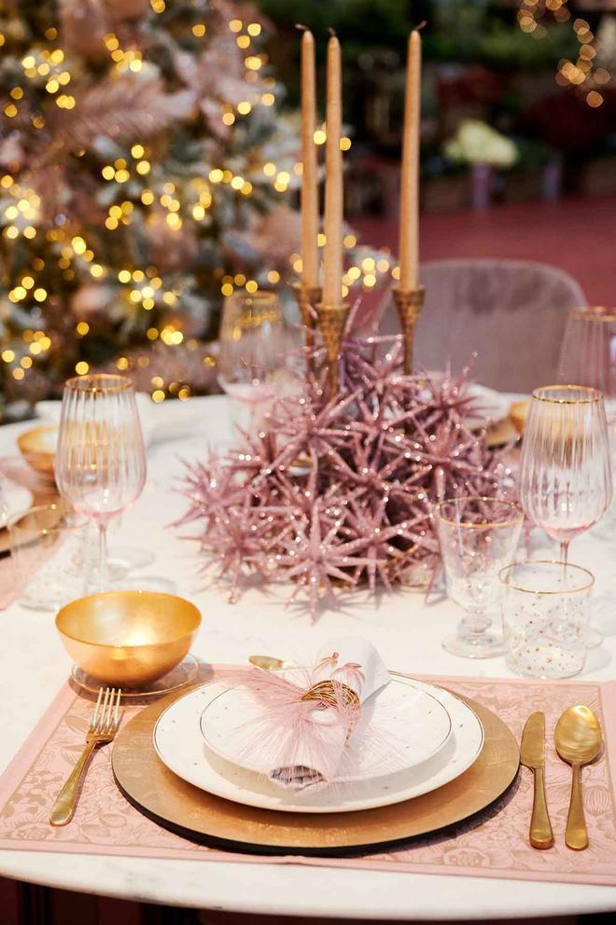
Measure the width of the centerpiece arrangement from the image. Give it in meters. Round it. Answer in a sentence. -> To fit around the centerpiece arrangement, the fingers should spread 0.3 metres.
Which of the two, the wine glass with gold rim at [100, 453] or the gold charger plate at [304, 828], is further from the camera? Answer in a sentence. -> Of the wine glass with gold rim at [100, 453] and the gold charger plate at [304, 828], the one farther from the camera is the wine glass with gold rim.
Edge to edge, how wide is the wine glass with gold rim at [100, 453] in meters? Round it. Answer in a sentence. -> To fit around the wine glass with gold rim at [100, 453], the fingers should spread 0.1 metres.
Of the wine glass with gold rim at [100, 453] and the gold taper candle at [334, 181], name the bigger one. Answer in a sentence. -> In the comparison of the wine glass with gold rim at [100, 453] and the gold taper candle at [334, 181], the larger is the gold taper candle.
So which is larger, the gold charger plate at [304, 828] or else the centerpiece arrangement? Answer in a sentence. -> If the gold charger plate at [304, 828] and the centerpiece arrangement were placed side by side, the bigger would be the centerpiece arrangement.
